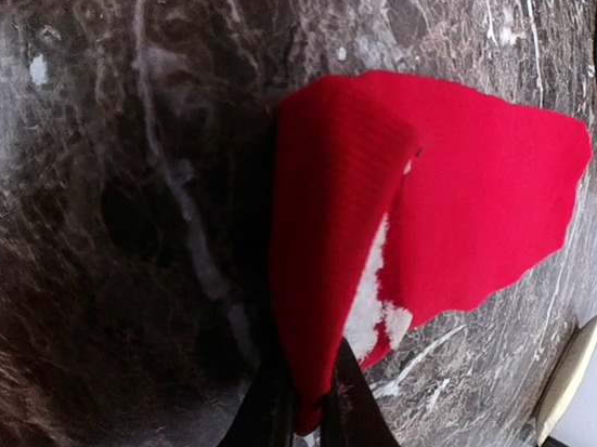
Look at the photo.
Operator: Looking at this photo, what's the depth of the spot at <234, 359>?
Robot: 8.4cm.
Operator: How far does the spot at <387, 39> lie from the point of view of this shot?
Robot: 8.6cm.
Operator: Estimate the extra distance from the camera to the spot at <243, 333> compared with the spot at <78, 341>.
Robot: 2.2cm.
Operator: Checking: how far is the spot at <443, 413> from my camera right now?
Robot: 16.7cm.
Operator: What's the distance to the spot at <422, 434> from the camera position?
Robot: 16.0cm.
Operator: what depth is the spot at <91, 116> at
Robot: 5.5cm.
